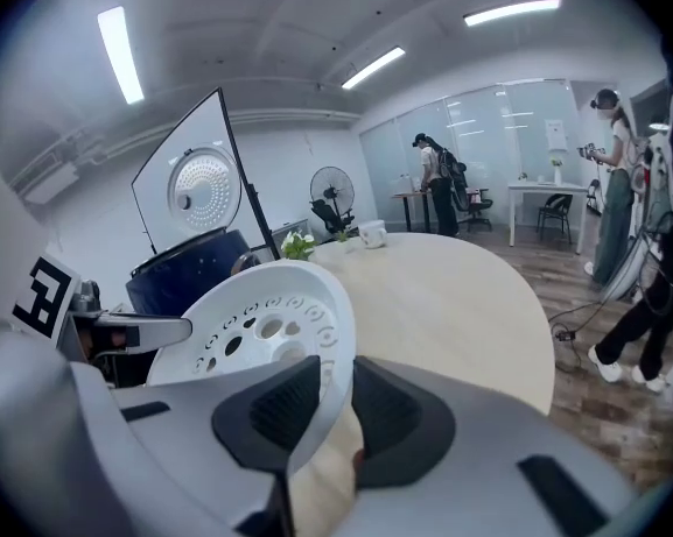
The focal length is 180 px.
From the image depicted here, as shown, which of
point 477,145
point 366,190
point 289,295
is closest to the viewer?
point 289,295

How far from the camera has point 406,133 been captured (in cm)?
298.8

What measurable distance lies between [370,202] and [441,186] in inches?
98.81

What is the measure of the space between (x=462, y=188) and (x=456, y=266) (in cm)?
244.4

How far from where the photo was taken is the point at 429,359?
0.19m

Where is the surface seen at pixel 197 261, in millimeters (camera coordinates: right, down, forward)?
(-222, -12, 239)

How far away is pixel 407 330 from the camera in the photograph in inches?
9.89

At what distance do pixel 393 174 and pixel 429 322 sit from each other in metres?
4.22

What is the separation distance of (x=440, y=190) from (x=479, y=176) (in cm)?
130.7

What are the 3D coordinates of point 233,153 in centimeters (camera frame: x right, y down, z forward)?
(-49.6, -56.1, 69.5)

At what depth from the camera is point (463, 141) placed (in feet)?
7.57

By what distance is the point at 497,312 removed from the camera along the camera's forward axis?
0.21 meters

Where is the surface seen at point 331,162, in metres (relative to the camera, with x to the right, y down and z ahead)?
(-0.108, -2.424, 3.672)

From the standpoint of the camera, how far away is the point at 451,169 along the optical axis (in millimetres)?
1875

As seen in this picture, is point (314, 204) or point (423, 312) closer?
point (423, 312)

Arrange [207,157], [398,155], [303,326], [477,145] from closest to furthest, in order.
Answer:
[303,326]
[207,157]
[477,145]
[398,155]

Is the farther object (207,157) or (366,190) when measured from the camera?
(366,190)

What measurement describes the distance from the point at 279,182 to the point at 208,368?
3605 millimetres

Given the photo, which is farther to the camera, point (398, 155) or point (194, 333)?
point (398, 155)

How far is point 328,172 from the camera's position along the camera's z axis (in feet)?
8.29

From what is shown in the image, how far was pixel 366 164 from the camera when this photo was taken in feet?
13.26

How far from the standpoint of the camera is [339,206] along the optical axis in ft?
9.46

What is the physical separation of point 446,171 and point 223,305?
2615 mm
